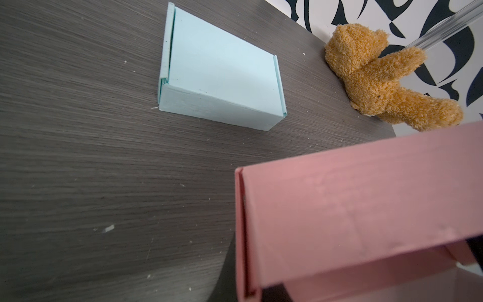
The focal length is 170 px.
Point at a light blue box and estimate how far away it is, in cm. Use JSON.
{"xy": [222, 70], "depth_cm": 19.4}
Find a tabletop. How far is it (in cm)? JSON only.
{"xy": [78, 170], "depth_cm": 13.4}
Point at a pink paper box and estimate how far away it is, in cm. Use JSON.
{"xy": [366, 209], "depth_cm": 5.5}
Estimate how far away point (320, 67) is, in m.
0.430
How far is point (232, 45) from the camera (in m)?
0.217
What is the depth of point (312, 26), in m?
0.504
